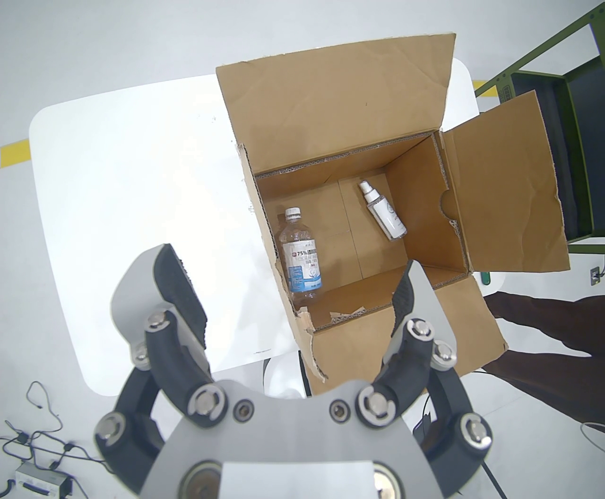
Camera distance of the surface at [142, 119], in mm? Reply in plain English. In this image, the depth of the surface at [142, 119] is roughly 425 mm.
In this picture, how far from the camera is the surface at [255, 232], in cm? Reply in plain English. Looking through the camera, the surface at [255, 232] is about 46.5 cm away.
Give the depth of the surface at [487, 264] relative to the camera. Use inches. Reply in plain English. The distance between the lens and the surface at [487, 264] is 13.0 in.
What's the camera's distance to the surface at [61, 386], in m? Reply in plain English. Looking through the camera, the surface at [61, 386] is about 0.964 m away.
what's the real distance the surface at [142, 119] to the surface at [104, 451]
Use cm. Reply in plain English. As the crow flies, the surface at [142, 119] to the surface at [104, 451] is 54.4 cm.
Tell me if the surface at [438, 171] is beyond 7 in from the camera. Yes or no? yes
